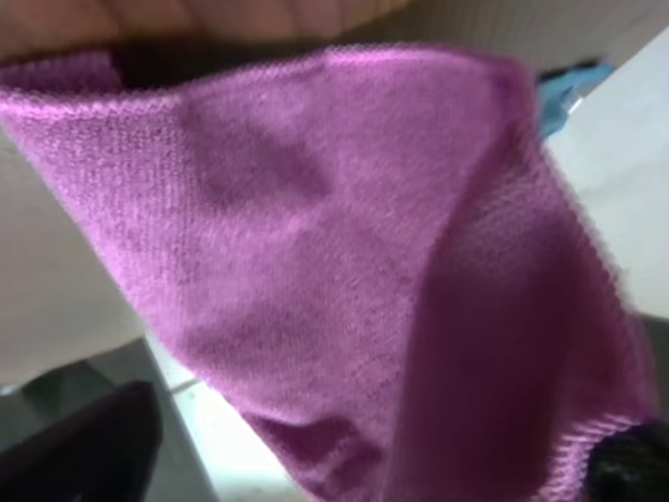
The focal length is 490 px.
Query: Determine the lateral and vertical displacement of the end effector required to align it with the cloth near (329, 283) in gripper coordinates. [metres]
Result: Left: 0.011 metres / down: 0.023 metres.
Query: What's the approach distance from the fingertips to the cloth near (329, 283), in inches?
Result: About 3.2 inches.
